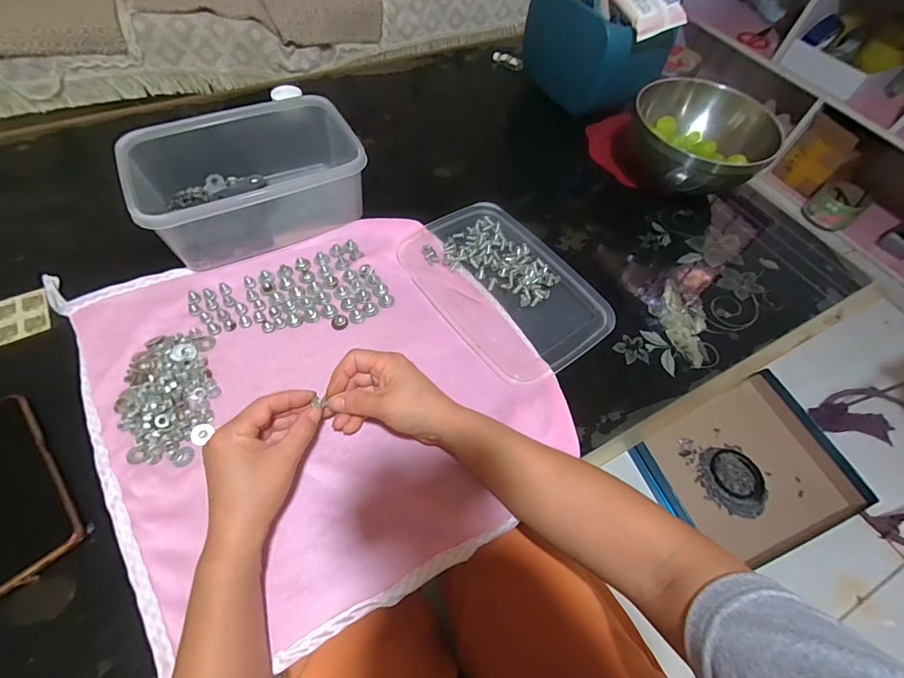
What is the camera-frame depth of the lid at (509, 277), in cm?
49.5
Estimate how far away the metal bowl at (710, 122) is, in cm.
57.7
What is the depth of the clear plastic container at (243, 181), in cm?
50.3
